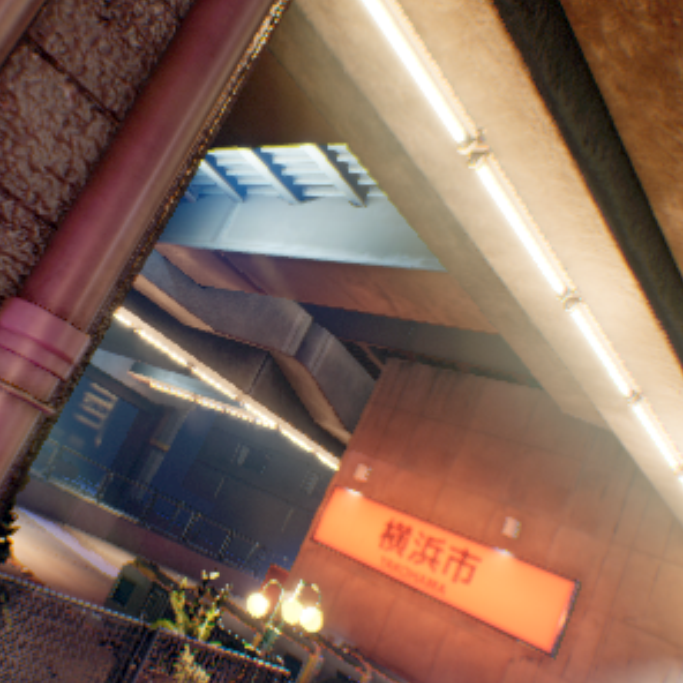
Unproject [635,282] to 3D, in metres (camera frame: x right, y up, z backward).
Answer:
(2.70, 0.57, -7.50)

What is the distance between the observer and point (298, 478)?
5350cm

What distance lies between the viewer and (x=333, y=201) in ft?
49.0

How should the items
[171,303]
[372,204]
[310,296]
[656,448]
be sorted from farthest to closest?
[171,303] → [310,296] → [372,204] → [656,448]

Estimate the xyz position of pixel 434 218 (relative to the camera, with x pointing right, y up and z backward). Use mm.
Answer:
(1064, 1514, -9212)

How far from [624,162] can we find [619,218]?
1.58 feet

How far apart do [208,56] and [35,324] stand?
2.81ft

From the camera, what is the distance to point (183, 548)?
27465mm

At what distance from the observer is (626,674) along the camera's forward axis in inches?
615

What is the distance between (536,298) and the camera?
8663 mm

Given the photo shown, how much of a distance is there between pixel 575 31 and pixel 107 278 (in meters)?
5.05

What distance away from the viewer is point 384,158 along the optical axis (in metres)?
8.40

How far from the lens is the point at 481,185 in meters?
6.98

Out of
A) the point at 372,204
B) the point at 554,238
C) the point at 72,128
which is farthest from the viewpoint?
the point at 372,204

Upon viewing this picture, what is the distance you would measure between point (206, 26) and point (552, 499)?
1736 centimetres

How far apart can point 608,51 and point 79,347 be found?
5.30 meters

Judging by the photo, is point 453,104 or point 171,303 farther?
point 171,303

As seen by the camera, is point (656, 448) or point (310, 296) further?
point (310, 296)

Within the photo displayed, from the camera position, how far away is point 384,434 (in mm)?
21121

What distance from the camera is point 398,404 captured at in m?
21.4

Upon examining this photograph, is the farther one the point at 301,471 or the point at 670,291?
the point at 301,471

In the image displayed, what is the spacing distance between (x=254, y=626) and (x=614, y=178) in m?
9.92

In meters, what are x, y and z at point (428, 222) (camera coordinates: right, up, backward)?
(1.00, 1.49, -9.39)
